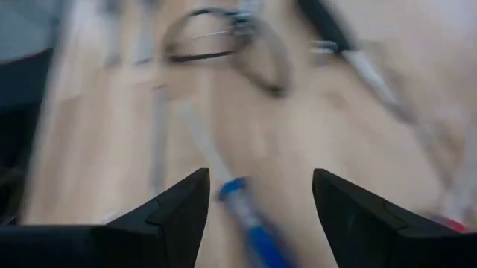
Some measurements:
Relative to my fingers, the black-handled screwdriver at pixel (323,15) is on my right.
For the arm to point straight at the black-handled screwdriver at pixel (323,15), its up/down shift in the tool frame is 8.5 centimetres up.
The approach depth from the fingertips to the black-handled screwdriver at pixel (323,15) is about 17.4 centimetres.
